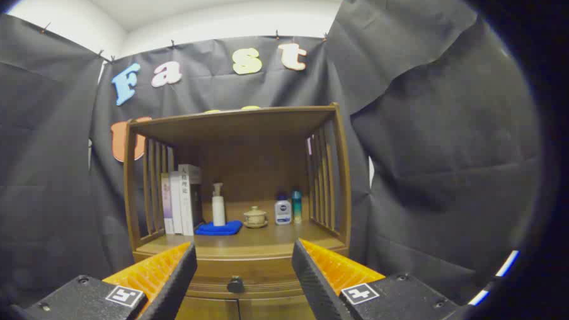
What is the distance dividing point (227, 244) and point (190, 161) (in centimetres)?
43.0

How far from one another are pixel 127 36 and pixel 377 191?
320.1cm

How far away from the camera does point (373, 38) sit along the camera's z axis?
2.689 ft

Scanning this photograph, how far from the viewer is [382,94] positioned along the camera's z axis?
0.904 metres

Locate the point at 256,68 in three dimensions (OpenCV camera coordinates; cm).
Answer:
(-16.7, -74.7, 129.6)

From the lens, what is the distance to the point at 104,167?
854 millimetres

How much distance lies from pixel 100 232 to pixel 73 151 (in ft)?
1.952

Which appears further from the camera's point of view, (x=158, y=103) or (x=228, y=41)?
(x=228, y=41)

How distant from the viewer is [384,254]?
0.821 metres

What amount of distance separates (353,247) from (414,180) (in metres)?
0.586

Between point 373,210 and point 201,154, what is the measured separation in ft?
3.056

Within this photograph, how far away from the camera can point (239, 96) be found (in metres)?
1.236

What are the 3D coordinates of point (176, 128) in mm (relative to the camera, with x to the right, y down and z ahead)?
(-302, -105, 513)

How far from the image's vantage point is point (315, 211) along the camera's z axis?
73.0 centimetres

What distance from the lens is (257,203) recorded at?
2.500 feet

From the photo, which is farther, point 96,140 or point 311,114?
point 96,140

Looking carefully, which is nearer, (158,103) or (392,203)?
(392,203)

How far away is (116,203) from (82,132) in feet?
1.881

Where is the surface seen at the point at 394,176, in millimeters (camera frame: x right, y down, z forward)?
(552, 85, 891)

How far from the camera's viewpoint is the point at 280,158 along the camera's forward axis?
0.798 metres

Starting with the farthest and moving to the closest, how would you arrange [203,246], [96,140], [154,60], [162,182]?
[154,60]
[96,140]
[162,182]
[203,246]

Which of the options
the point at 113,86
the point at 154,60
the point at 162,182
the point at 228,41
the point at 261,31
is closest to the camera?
the point at 162,182

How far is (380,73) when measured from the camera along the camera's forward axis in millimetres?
878
